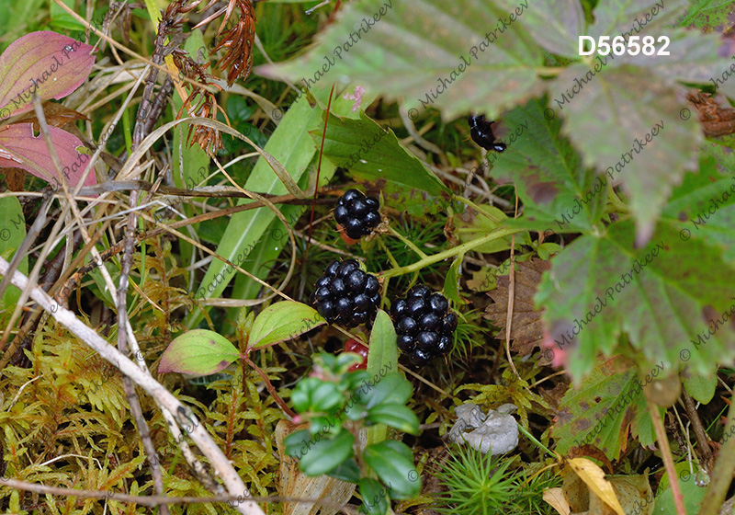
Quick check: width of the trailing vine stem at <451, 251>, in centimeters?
0.2 cm
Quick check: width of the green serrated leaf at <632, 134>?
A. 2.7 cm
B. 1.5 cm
A.
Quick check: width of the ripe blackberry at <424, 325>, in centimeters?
1.4 cm
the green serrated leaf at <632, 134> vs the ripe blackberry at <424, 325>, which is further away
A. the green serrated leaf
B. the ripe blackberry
B.
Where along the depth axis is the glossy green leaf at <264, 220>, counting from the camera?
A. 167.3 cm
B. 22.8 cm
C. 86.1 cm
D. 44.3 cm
B.
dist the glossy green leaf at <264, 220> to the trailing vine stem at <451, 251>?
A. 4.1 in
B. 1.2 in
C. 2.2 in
C.
